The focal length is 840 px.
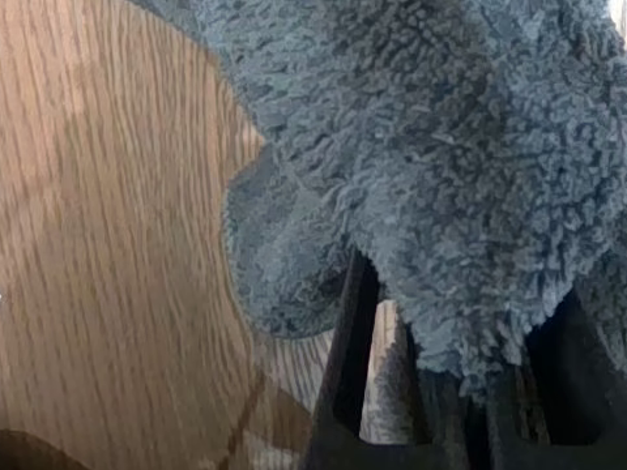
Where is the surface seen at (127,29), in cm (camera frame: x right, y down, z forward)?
(-10.1, -11.2, 45.3)

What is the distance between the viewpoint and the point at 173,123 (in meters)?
0.47

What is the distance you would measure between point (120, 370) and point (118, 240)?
0.292ft

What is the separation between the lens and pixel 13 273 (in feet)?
1.69

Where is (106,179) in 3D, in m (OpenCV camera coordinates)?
(-0.119, -0.033, 0.487)

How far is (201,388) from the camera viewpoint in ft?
1.77

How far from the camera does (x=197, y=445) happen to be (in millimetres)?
558

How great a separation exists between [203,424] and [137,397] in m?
0.04

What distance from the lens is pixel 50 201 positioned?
19.47 inches

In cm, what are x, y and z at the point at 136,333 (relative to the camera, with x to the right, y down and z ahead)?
(-11.0, 5.9, 52.6)

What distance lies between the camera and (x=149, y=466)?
566 millimetres

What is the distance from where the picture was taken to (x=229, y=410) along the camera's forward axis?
0.55 m

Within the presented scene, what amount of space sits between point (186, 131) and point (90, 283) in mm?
115

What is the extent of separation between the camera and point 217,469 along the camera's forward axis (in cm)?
56.5

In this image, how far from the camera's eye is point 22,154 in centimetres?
48.4
